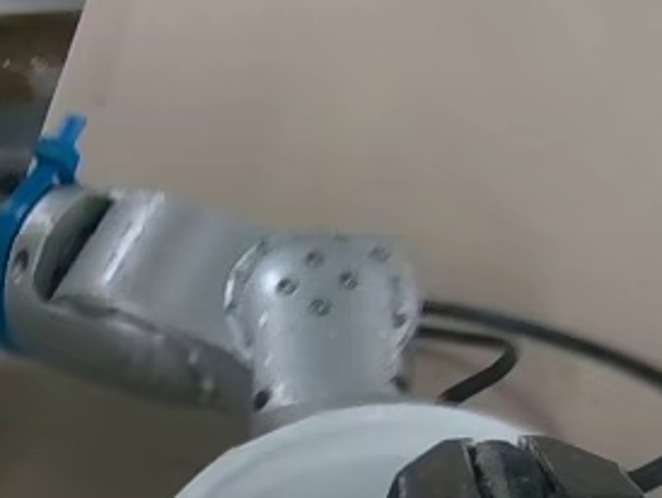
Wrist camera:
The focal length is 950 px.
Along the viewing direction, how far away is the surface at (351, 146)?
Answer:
44.0 cm
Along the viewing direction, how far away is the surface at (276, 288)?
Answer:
26.6 cm
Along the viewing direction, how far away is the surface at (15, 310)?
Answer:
28.7 cm
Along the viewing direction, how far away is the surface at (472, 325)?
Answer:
34.4 cm
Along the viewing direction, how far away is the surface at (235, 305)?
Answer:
27.3 cm
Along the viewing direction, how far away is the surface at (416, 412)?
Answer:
11.5 cm
